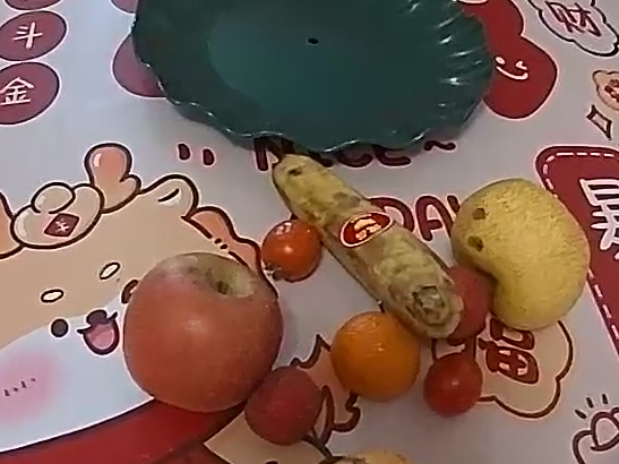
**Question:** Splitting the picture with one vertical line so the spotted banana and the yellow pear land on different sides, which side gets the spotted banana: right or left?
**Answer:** left

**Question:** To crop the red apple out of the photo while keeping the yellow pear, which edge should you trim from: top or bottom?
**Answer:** bottom

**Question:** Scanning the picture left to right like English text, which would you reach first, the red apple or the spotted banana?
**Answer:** the red apple

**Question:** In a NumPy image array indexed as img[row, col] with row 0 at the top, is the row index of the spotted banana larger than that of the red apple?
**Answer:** no

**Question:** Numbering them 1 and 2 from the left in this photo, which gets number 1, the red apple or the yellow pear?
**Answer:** the red apple

